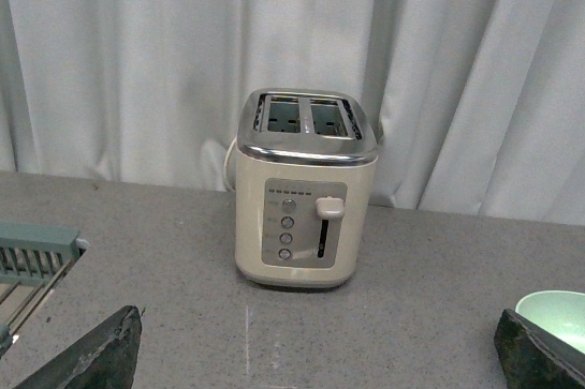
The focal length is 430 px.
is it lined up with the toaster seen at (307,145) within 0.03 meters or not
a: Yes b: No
b
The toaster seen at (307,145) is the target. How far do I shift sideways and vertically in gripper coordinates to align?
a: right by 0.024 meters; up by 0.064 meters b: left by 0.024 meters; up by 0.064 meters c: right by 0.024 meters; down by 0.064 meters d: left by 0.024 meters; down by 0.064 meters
c
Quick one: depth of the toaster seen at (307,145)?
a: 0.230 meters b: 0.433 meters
b
